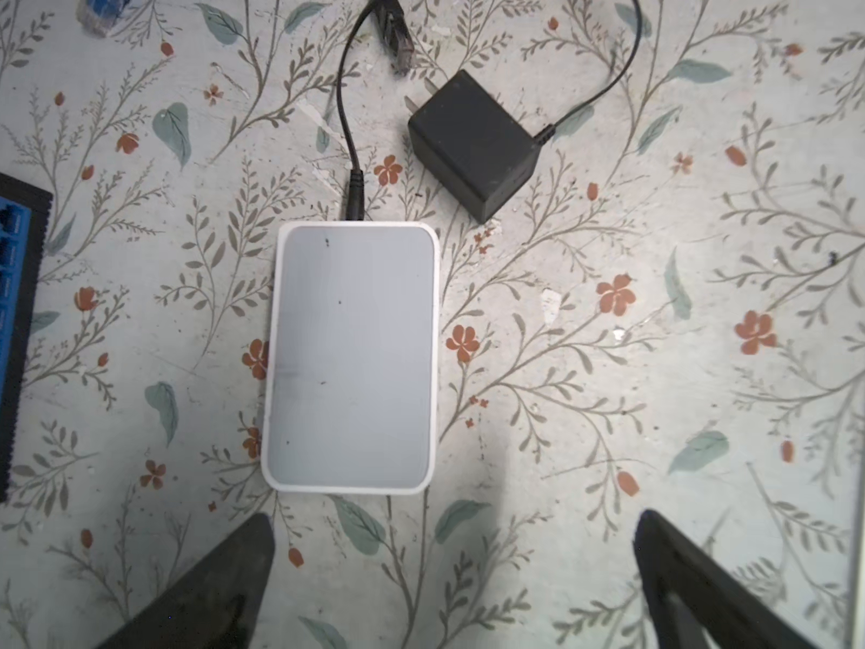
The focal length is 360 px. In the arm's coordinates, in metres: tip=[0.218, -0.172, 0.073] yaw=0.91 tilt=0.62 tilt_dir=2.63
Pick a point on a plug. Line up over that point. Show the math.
Plug: pixel (397, 39)
Going straight down, the gripper lands at: (466, 471)
Error right in the image ≈ -0.030 m
Error up in the image ≈ 0.188 m
Image right, in the arm's axes = (cos(yaw), sin(yaw)) = (cos(0.91), sin(0.91)) = (0.614, 0.790)
Image up, in the arm's axes = (-sin(yaw), cos(yaw)) = (-0.790, 0.614)
Move = error right × image right + error up × image up = -0.030 × (0.614, 0.790) + 0.188 × (-0.790, 0.614) = (-0.167, 0.092) m
Goal = tip + move = (0.218, -0.172) + (-0.167, 0.092) = (0.051, -0.080) m
Length of the move = √((-0.167)² + 0.092²) = 0.191 m
Lined up before the move (within 0.02 m)? 0.191 ≥ 0.02, so no
